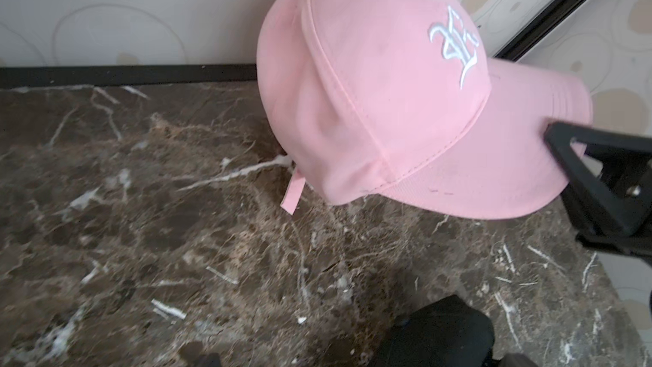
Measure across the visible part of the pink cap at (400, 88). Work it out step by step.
True size ~ 24.9 cm
Endpoints: (258, 84), (588, 94)
Apparent size = sqrt((588 - 258)**2 + (94 - 84)**2) = 330 px
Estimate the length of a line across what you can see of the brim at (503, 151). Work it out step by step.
True size ~ 14.5 cm
Endpoints: (450, 215), (567, 74)
Apparent size = sqrt((567 - 450)**2 + (215 - 74)**2) = 183 px
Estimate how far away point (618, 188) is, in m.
0.203
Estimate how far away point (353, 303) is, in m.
0.289
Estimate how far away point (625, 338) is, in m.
0.482
